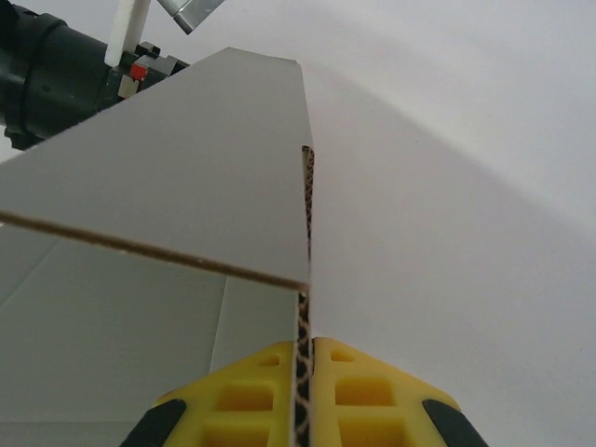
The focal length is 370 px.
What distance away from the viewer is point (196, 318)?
229mm

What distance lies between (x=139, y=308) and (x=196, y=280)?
0.038 meters

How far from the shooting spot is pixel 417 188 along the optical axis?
252 millimetres

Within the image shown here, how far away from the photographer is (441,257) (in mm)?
230

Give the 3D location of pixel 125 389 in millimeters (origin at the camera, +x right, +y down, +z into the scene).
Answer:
(-98, 94, 203)

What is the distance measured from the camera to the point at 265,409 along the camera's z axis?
0.231 ft

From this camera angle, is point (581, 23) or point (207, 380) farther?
point (581, 23)

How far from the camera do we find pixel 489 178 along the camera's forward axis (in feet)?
0.815

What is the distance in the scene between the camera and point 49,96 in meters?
0.164

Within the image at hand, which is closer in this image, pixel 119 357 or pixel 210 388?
pixel 210 388

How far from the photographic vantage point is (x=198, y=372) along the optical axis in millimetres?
212

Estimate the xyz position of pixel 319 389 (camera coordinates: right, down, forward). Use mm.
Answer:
(4, 31, 67)

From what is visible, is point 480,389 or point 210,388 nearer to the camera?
point 210,388

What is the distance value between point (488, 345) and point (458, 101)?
0.589ft

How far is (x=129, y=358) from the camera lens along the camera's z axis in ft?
0.695

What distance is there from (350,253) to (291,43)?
207 millimetres

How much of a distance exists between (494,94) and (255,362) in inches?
11.17
